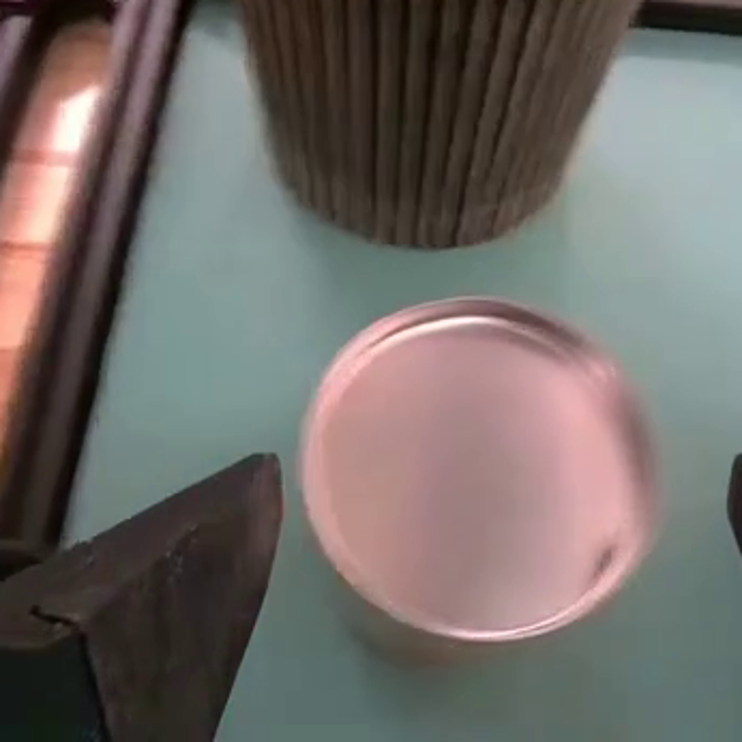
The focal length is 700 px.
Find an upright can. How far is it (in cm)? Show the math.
Pixel: (472, 468)
Edge pixels: (303, 500), (647, 442)
Apparent size = √((647 − 303)² + (500 − 442)²) = 349 px
True size ≈ 6.9 cm
Distance = focal length × true size / apparent size = 700 × 6.9 / 349 = 13.8 cm
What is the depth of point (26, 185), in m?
0.25
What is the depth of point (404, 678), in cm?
20.0
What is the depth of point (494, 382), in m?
0.14
